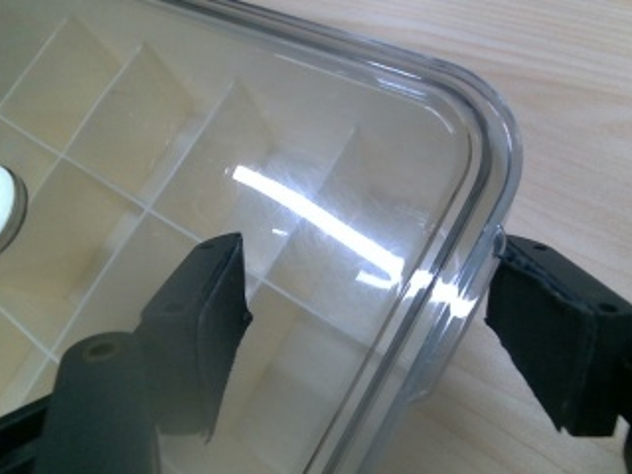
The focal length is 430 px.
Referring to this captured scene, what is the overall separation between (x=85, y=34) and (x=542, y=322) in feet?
0.82

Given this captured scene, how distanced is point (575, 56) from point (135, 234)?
8.14 inches

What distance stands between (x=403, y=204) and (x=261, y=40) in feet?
0.29

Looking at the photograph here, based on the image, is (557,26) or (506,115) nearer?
(506,115)

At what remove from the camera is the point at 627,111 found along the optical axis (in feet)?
0.58

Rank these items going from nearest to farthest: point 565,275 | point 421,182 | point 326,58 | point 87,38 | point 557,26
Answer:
point 565,275 < point 326,58 < point 421,182 < point 557,26 < point 87,38

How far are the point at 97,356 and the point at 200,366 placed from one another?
15 mm

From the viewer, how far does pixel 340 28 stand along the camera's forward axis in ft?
0.76

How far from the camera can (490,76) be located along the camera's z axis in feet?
0.65

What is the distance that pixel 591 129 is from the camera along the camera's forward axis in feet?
0.59

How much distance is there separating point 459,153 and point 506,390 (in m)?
0.10

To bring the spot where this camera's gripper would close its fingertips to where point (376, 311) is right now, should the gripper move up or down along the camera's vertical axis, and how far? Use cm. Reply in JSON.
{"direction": "down", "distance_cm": 2.5}

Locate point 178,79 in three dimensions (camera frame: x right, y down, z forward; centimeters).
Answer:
(-6.7, -7.7, 21.1)

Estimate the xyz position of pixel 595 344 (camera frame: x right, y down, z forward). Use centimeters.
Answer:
(4.5, 1.7, 6.7)

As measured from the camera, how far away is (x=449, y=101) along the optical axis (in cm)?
10.9

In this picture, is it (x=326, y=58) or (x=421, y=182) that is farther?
(x=421, y=182)

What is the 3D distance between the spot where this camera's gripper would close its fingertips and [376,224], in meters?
0.08

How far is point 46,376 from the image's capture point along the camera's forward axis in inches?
6.25

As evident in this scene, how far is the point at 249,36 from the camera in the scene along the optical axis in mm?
142

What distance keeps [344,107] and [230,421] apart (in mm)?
135

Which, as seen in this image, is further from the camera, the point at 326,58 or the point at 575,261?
the point at 575,261

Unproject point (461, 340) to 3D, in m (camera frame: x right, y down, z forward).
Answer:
(0.057, 0.041, 0.167)

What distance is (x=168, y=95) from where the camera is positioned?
214mm

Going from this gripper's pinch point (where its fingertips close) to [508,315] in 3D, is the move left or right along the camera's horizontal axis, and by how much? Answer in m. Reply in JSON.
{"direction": "right", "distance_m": 0.029}

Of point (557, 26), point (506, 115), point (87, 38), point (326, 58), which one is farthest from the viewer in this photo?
point (87, 38)

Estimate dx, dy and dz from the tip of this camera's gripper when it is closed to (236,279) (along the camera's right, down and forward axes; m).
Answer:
(-0.029, 0.003, -0.021)

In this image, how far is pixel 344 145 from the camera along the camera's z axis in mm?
152
